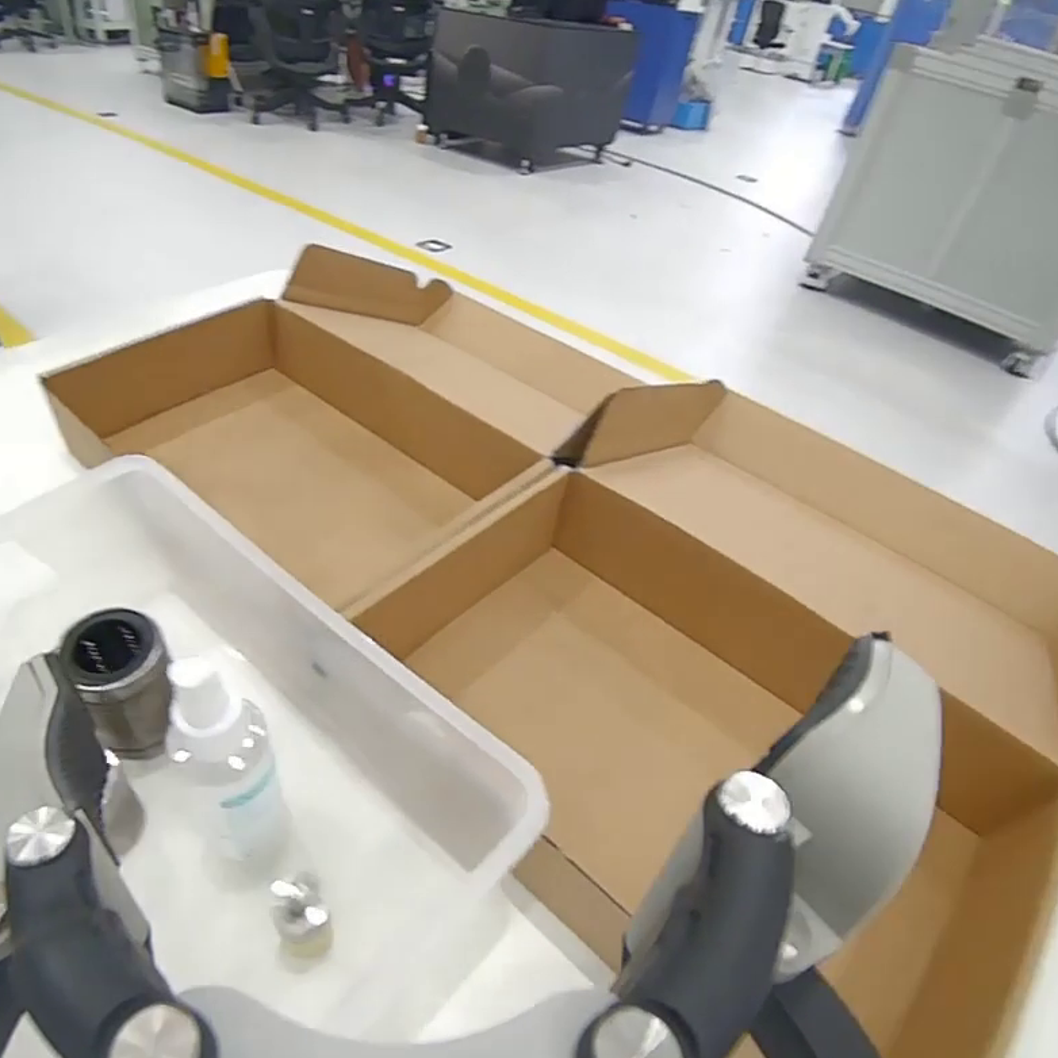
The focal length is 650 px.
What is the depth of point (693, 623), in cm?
41.7
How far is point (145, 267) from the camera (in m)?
1.999
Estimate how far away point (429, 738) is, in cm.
28.3
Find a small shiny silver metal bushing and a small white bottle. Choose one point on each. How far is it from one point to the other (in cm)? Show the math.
Small shiny silver metal bushing: pixel (114, 655), depth ≈ 32.9 cm
Small white bottle: pixel (222, 750), depth ≈ 24.5 cm
Difference across the image ≈ 8.8 cm
Depth difference = 32.9 - 24.5 = 8.4 cm
Total distance = √(difference across the image² + depth difference²) = √(8.8² + 8.4²) = 12.2 cm
